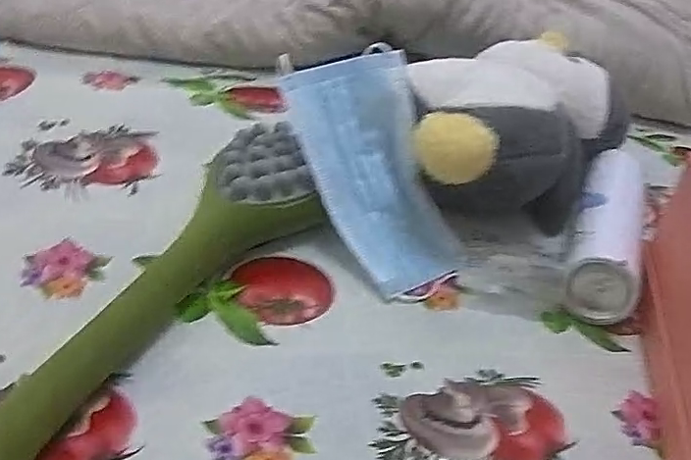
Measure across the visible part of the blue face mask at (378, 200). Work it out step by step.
Actual size ≈ 17.4 cm
Opposite edges: (339, 61), (405, 292)
Apparent size = √((405 - 339)² + (292 - 61)²) = 240 px
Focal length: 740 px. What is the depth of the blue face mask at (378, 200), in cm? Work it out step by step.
Distance from the camera = focal length · actual size / apparent size = 740 · 17.4 / 240 = 53.6 cm
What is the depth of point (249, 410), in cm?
39.6
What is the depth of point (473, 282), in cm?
52.6
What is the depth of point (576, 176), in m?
0.598
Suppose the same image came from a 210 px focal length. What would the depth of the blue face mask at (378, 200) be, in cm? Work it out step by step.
Distance from the camera = focal length · actual size / apparent size = 210 · 17.4 / 240 = 15.2 cm
